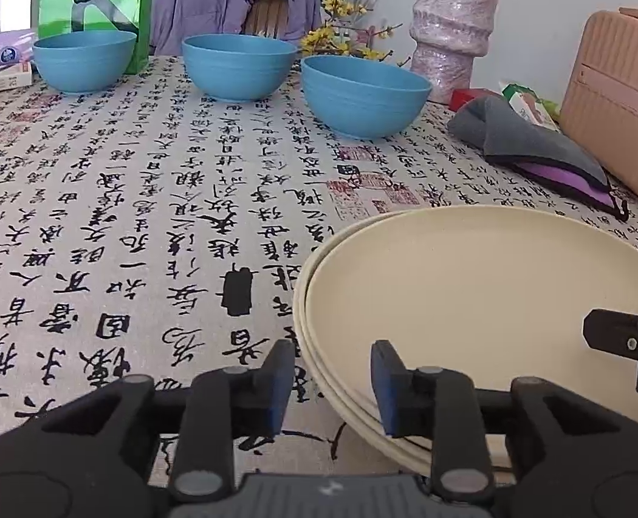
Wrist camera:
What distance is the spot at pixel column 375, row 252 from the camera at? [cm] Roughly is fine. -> Roughly 22 centimetres.
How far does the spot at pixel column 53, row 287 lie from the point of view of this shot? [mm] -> Somewhere near 225 millimetres.
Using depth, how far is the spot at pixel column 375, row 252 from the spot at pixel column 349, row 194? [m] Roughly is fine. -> Roughly 0.15 metres in a straight line.
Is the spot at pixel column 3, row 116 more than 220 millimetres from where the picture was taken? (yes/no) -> Yes
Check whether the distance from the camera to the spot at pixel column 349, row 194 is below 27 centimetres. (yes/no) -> No
